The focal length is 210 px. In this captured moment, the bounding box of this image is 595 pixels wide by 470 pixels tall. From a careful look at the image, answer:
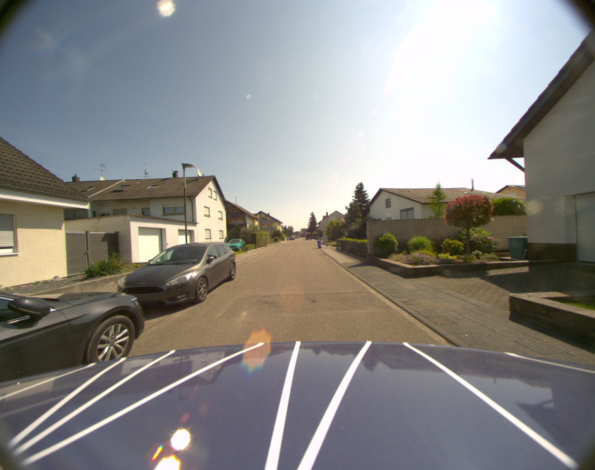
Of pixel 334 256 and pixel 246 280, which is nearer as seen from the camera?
pixel 246 280

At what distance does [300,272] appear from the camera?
9.57 metres

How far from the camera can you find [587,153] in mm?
6060

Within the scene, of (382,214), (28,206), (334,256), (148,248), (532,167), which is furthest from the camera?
(382,214)

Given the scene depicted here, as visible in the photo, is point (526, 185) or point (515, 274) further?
point (526, 185)

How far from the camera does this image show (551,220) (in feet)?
22.9

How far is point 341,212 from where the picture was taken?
79180 mm

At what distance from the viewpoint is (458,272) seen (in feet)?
22.0

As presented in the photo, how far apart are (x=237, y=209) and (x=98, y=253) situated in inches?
1720

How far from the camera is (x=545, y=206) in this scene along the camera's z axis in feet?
23.3

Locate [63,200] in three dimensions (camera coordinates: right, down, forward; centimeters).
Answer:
(-840, -130, 747)

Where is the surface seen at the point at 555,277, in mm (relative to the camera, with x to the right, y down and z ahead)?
(7212, 1120, 5859)

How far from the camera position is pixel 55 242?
7.78 metres

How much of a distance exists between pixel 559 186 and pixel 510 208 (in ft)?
15.4

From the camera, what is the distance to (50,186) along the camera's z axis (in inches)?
305

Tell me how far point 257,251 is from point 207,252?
17.4 m

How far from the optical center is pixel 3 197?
237 inches

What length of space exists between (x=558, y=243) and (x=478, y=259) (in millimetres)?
2100

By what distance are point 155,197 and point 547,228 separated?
29281 millimetres

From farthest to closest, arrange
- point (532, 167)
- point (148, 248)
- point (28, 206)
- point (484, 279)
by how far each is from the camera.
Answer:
point (148, 248), point (532, 167), point (28, 206), point (484, 279)

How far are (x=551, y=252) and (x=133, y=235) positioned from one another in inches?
690

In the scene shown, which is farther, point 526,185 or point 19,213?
point 526,185

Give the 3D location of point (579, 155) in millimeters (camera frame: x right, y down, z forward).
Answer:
(8363, -2445, 6215)
